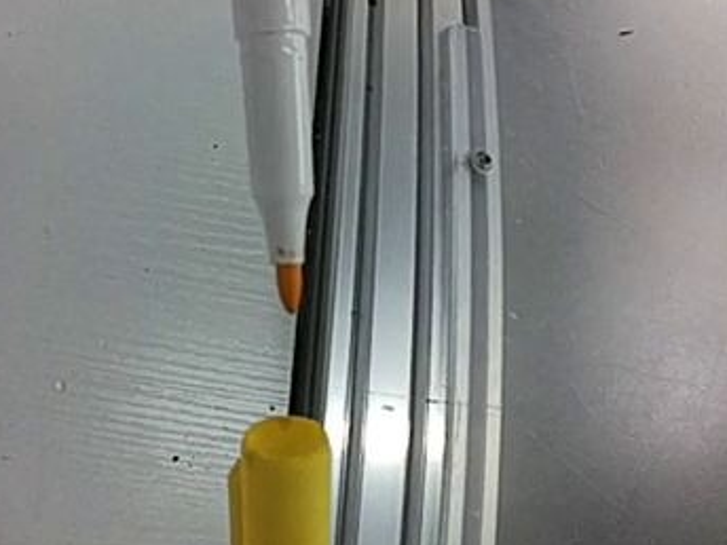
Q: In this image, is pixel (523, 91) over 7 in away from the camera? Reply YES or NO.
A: YES
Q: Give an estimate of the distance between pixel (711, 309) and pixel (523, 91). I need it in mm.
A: 186 mm
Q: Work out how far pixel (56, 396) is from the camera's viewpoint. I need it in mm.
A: 254 mm
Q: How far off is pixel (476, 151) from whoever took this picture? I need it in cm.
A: 36.6 cm
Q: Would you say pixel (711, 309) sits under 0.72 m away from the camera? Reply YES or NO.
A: YES
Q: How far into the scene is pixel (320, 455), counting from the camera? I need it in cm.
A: 8.2 cm
